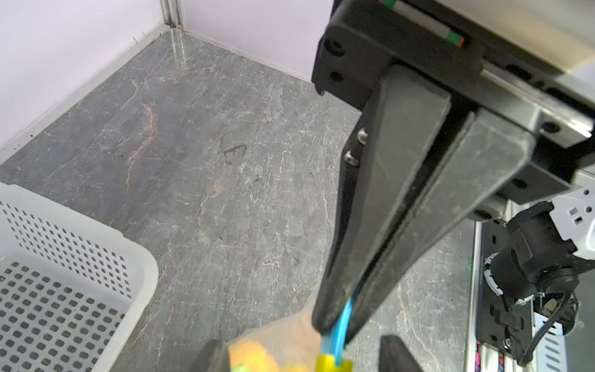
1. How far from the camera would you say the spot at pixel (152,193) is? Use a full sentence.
The z-distance from the camera to the spot at pixel (152,193) is 499 mm.
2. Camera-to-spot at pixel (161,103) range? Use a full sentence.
Looking through the camera, the spot at pixel (161,103) is about 598 mm away.
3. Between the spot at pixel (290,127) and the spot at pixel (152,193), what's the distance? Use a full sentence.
The spot at pixel (152,193) lies at a distance from the spot at pixel (290,127) of about 255 mm.
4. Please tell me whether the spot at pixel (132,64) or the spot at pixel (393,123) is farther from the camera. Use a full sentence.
Ranking the spot at pixel (132,64) and the spot at pixel (393,123) by depth, the farther comes out as the spot at pixel (132,64).
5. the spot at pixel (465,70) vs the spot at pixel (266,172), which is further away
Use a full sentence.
Of the two, the spot at pixel (465,70) and the spot at pixel (266,172), the farther is the spot at pixel (266,172).
